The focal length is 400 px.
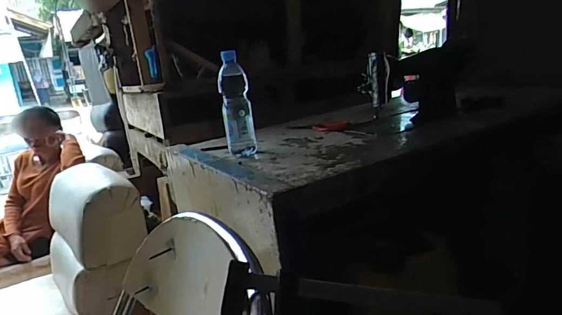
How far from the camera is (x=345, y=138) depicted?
3.111ft

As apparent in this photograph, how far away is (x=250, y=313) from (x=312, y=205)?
0.376 meters

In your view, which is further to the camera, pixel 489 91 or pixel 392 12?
pixel 392 12

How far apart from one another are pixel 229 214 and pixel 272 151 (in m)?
0.200

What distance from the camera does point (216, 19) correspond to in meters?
1.327

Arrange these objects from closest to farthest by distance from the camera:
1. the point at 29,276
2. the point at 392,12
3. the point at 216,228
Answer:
1. the point at 216,228
2. the point at 392,12
3. the point at 29,276

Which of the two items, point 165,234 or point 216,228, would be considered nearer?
point 216,228

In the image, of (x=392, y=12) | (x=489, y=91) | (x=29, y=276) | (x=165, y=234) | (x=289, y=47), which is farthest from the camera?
(x=29, y=276)

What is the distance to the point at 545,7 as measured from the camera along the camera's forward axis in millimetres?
863

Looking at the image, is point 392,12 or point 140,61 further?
point 392,12

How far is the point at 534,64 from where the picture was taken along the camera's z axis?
0.902m

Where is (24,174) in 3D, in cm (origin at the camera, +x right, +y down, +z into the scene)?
(-121.9, 8.1, 188.3)

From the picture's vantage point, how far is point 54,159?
180.4 cm

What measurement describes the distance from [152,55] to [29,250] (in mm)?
1196

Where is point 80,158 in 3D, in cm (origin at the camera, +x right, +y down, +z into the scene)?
(-86.3, 0.6, 170.8)

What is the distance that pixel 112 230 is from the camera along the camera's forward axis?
1.310 m

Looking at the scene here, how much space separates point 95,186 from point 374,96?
928mm

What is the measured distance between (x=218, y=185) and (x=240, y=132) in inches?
6.28

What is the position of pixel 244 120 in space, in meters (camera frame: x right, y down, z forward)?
(-0.083, -0.085, 0.897)

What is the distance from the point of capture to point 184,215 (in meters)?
0.522

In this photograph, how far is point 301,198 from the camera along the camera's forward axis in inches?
25.63

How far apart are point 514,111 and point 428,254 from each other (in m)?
0.424

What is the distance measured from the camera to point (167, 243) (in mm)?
532
